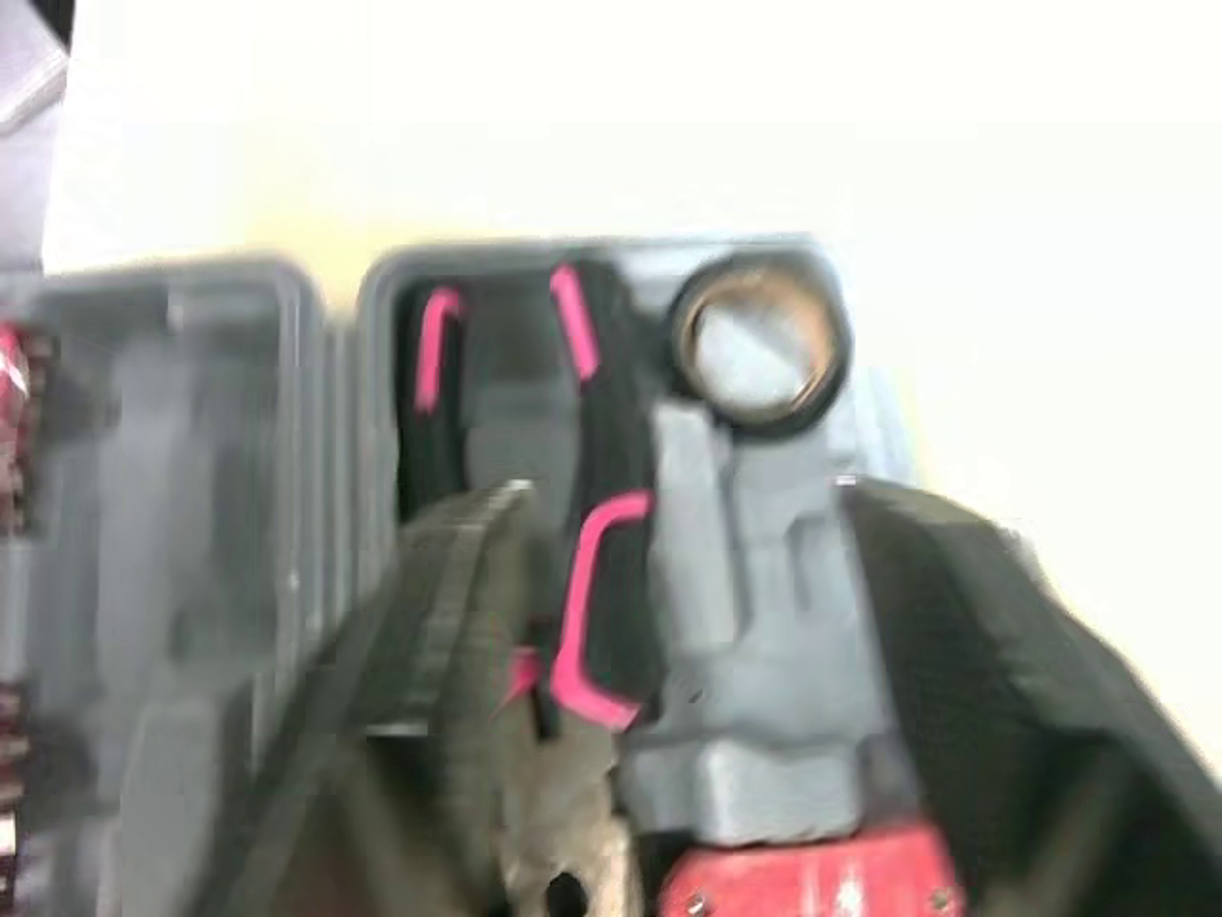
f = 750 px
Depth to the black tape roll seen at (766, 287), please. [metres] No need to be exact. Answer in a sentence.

The z-distance from the camera to the black tape roll seen at (766, 287) is 0.18 m.

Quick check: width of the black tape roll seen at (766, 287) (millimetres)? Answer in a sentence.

The true width of the black tape roll seen at (766, 287) is 43 mm.

